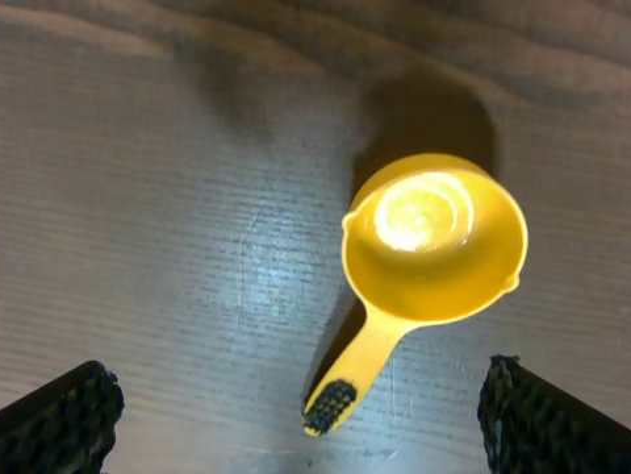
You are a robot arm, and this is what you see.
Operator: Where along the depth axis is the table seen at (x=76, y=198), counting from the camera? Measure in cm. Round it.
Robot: About 18 centimetres.
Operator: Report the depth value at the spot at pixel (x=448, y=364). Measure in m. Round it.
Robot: About 0.21 metres.
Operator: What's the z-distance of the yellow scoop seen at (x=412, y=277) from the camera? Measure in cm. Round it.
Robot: About 18 centimetres.
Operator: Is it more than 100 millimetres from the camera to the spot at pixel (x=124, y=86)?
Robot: Yes.
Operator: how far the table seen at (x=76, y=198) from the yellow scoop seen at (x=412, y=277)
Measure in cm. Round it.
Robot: About 15 centimetres.
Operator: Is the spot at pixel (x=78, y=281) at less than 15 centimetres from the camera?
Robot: No.
